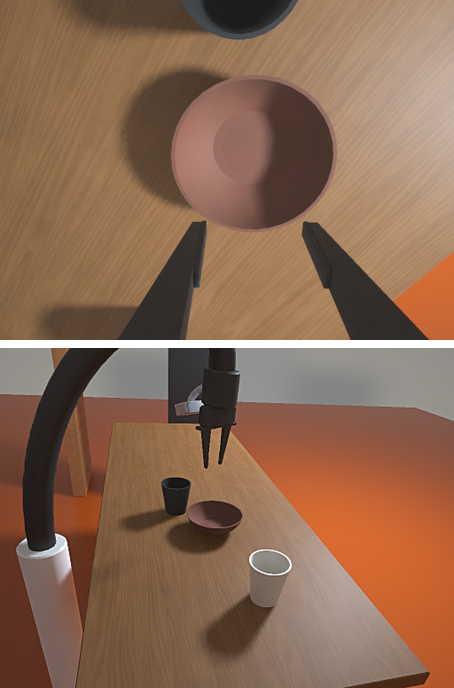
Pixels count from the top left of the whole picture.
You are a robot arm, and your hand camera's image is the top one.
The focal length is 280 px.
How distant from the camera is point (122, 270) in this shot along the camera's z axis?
319 mm

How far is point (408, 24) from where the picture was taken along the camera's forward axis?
0.221 meters

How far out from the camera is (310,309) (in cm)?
32.7

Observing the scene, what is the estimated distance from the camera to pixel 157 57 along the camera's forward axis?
237mm

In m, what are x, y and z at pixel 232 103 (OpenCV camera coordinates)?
(0.004, -0.057, 0.235)

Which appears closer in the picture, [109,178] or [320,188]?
[320,188]

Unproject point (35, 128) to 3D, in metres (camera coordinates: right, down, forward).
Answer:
(-0.182, -0.039, 0.263)

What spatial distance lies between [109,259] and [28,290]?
4.62 inches

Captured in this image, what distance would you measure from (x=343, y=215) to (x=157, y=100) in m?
0.214

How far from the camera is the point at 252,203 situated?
26.3 centimetres

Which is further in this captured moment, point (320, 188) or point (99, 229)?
point (99, 229)

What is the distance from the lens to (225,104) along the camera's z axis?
234mm

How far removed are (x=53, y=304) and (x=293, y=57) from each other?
0.389 m

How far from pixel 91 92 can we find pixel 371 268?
33.7 centimetres

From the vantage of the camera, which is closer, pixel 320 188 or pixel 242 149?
pixel 320 188

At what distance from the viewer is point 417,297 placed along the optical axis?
1.117 m

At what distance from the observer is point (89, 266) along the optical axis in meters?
0.318
